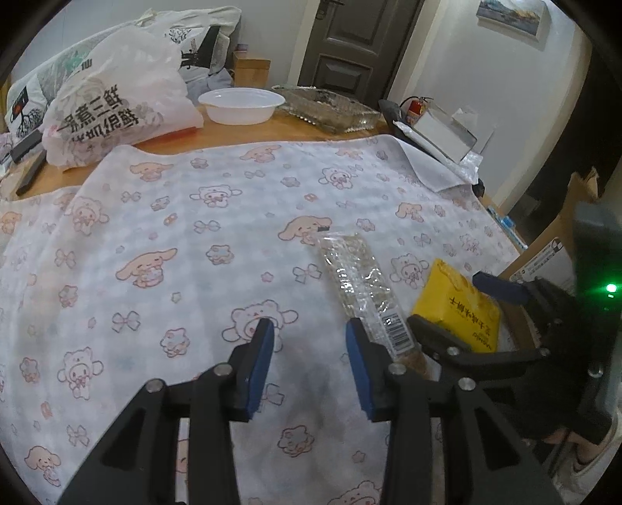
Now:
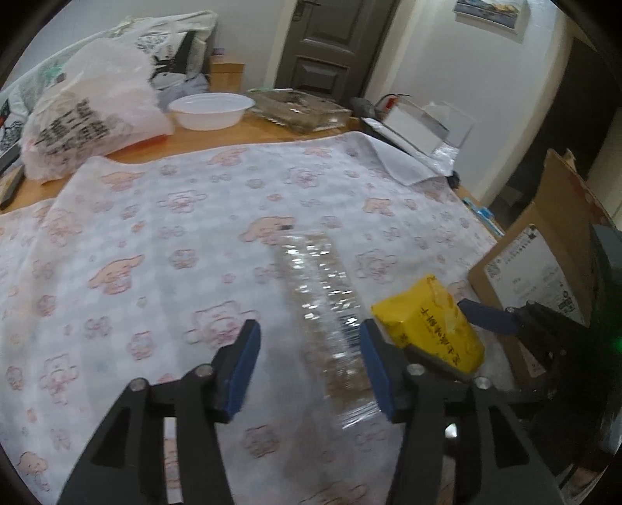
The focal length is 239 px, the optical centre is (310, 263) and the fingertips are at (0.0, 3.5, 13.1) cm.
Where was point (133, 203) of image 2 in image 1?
[163, 195]
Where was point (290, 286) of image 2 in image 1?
[331, 287]
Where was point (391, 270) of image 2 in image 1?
[423, 275]
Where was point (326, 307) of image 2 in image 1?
[370, 308]
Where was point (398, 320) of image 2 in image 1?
[438, 317]
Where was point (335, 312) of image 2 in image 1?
[378, 312]
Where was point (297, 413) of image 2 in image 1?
[333, 413]
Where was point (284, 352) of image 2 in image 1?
[323, 352]
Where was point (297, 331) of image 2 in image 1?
[337, 332]
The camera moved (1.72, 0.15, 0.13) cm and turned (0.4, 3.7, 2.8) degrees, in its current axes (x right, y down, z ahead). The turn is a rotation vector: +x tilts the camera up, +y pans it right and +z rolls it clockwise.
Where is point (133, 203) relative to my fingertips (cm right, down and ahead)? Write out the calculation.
In image 1: (163, 195)
Lens distortion: too large to triangulate
Depth ≈ 17.8 cm
Right of the camera ≈ -17.0 cm
Down from the camera ≈ -5.8 cm
Offset = (right, down, depth) - fingertips = (-17.0, -5.8, 17.8) - (0.0, 3.5, 13.1) = (-17.0, -9.3, 4.7) cm
Would closing now pinch that exact spot? no
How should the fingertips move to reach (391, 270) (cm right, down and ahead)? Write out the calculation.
In image 1: (423, 275)
Lens distortion: too large to triangulate
Depth ≈ 20.4 cm
Right of the camera ≈ 7.2 cm
Down from the camera ≈ 0.6 cm
Offset = (right, down, depth) - fingertips = (7.2, 0.6, 20.4) - (0.0, 3.5, 13.1) = (7.2, -2.9, 7.3) cm
Would closing now pinch that exact spot? no
